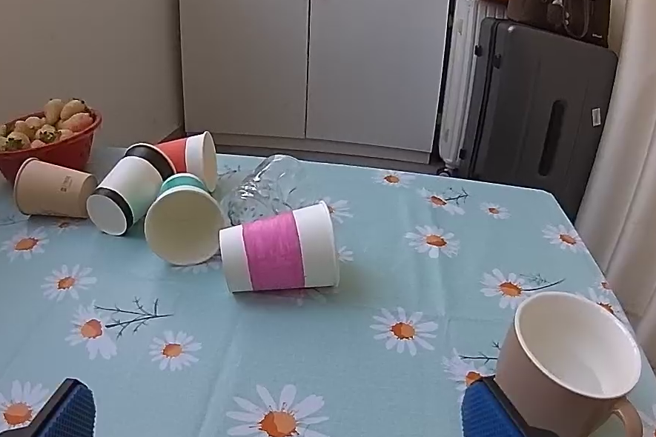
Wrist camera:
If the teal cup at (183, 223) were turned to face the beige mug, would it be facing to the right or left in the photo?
Right

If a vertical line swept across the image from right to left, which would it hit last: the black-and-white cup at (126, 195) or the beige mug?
The black-and-white cup

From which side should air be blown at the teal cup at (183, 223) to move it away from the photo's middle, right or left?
Right

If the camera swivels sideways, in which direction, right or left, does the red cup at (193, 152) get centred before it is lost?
Left

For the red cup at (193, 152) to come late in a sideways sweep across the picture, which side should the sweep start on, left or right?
Right

